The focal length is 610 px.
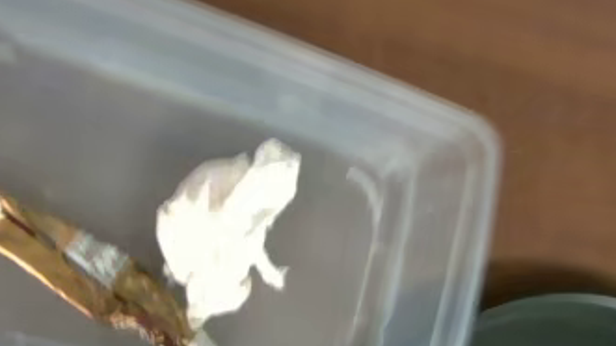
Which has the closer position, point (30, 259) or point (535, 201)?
point (30, 259)

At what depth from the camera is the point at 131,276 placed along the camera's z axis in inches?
13.22

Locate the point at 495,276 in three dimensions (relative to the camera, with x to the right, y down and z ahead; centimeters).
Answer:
(12.8, 7.1, 41.2)

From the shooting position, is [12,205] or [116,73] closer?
[12,205]

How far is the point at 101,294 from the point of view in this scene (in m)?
0.323

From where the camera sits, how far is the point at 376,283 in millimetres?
388

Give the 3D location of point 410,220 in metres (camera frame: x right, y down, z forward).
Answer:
(0.066, 0.031, 0.391)

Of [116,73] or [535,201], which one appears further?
[535,201]

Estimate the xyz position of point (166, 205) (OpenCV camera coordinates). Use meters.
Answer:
(-0.079, 0.018, 0.337)

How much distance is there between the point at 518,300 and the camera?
16.15 inches

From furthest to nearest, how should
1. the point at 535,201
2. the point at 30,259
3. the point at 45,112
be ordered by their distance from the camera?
the point at 535,201 → the point at 45,112 → the point at 30,259

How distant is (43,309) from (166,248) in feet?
0.262

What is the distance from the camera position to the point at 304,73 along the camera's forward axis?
0.309 m

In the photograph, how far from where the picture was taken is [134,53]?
0.362 metres

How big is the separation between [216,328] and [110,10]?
7.43 inches

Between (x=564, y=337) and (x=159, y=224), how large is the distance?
11.11 inches

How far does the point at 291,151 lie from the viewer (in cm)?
39.0

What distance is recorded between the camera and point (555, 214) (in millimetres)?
432

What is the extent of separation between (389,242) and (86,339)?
0.637 ft

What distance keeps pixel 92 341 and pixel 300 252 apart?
0.134 metres

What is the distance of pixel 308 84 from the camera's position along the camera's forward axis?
325 mm

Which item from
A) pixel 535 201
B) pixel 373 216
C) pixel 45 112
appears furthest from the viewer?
pixel 535 201

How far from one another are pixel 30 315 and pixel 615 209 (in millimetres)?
400
